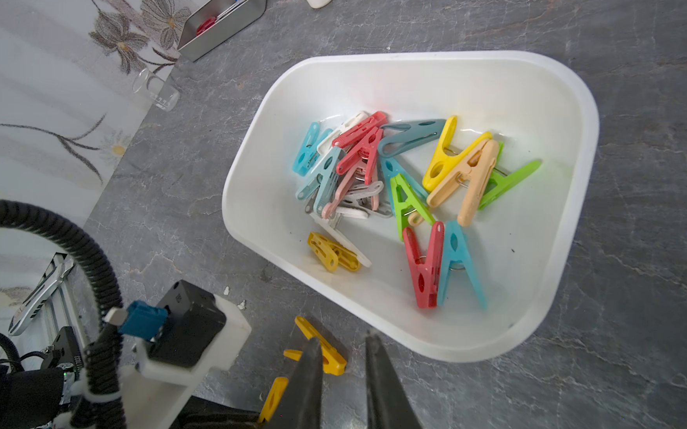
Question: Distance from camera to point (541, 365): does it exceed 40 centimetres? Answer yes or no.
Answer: no

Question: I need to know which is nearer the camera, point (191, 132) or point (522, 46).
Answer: point (522, 46)

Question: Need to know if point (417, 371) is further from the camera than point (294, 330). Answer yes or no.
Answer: no

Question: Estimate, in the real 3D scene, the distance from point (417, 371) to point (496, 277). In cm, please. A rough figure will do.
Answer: 8

